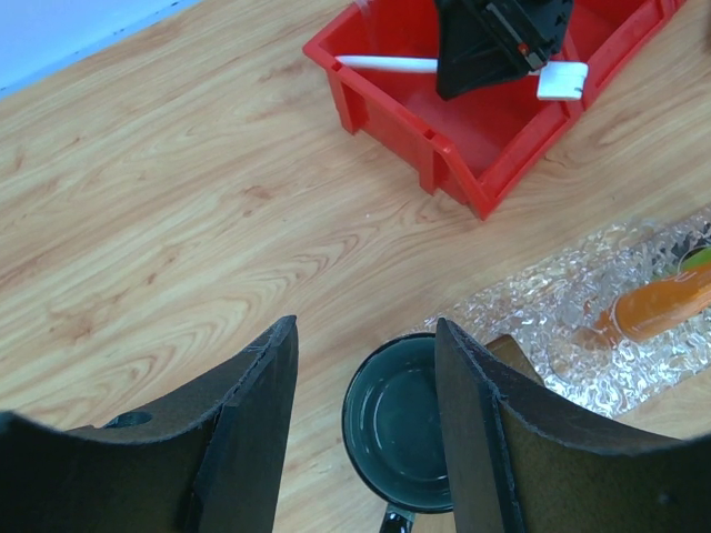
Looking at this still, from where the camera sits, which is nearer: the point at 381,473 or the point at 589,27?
the point at 381,473

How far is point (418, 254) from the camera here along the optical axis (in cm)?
37.5

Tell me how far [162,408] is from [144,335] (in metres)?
0.34

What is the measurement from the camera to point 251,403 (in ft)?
0.29

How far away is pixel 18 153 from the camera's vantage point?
47.0 cm

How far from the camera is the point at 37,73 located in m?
0.51

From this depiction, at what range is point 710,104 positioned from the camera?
37.9 centimetres

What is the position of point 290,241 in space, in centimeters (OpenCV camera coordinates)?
(-5.3, -2.0, 39.5)

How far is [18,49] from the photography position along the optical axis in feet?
1.64

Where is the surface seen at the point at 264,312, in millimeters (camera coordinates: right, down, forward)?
(-71, 36, 378)

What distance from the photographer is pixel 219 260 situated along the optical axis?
0.40 meters

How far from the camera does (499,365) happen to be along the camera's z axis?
0.10m

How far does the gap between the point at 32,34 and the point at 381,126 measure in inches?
15.14

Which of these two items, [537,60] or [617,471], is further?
[537,60]

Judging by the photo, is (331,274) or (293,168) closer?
(331,274)

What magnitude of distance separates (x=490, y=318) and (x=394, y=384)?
8.6cm

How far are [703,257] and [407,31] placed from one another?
1.000 feet
